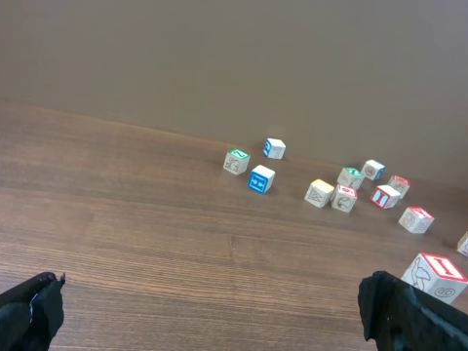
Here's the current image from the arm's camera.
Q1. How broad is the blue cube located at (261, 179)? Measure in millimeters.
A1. Around 37 millimeters across.

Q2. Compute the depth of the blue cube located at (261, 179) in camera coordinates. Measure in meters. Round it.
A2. Around 0.49 meters.

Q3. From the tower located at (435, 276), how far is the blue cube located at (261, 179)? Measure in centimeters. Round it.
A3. Estimated: 26 centimeters.

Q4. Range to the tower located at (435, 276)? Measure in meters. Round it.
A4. It's about 0.27 meters away.

